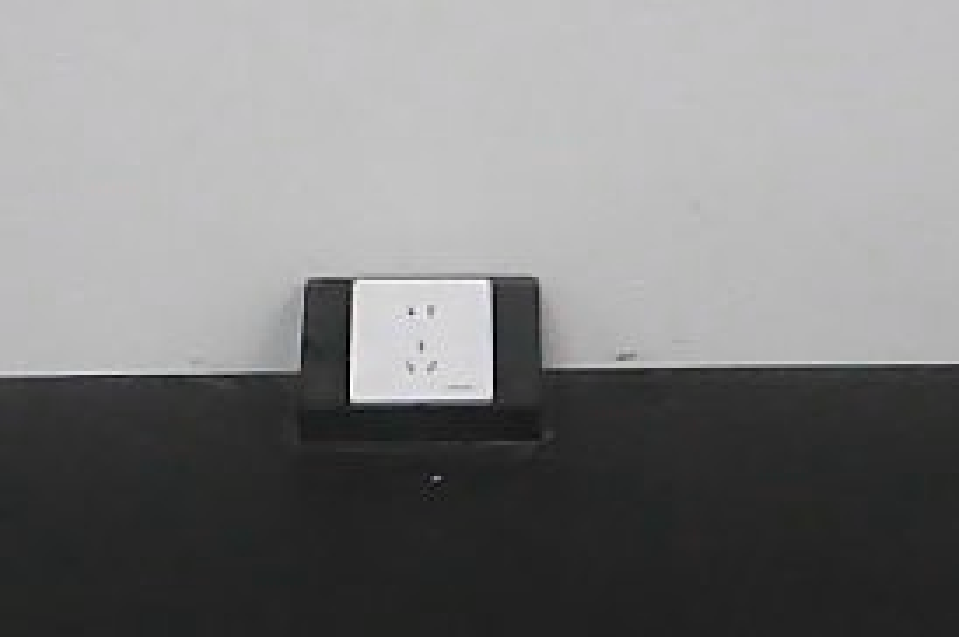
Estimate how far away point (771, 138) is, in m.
1.051
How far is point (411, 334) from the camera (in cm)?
104.3
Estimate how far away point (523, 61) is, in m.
1.030
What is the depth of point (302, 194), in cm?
106.1
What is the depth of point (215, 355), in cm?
109.9
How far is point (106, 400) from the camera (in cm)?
107.6
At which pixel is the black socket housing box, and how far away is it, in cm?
(432, 358), 103.6 cm
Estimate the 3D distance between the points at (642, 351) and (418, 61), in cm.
23.8
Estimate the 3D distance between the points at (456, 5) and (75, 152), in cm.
24.6
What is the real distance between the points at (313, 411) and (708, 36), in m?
0.324
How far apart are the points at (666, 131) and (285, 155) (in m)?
0.232
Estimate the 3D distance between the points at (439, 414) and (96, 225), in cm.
24.4
